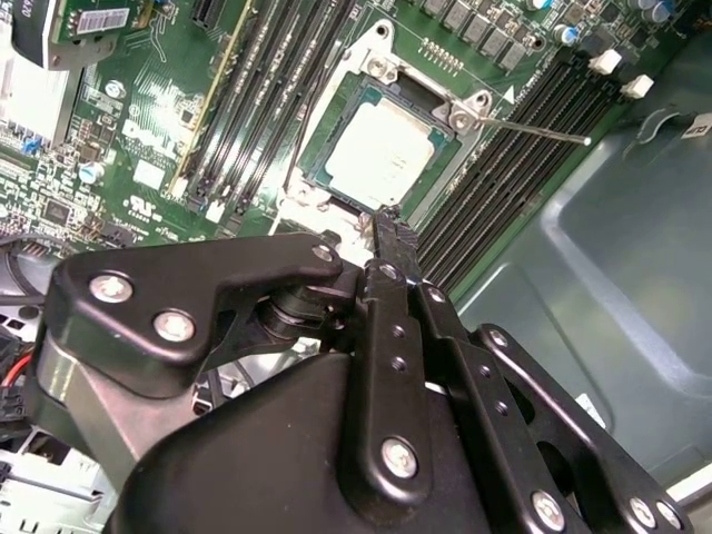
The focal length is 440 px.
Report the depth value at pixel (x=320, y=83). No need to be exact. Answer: about 20 cm
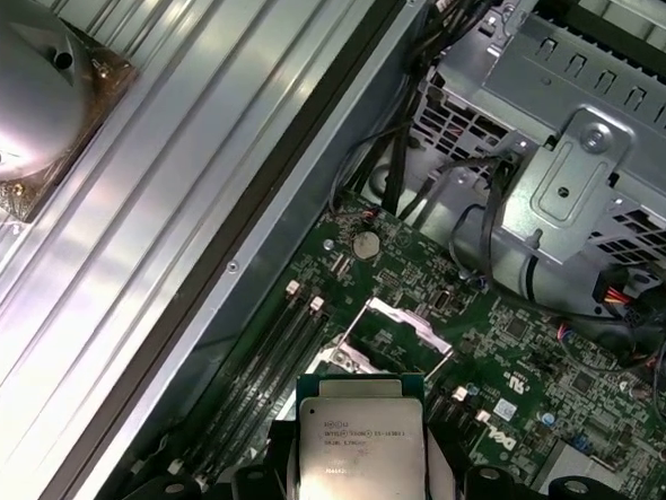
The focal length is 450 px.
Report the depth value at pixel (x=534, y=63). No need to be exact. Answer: about 26 cm
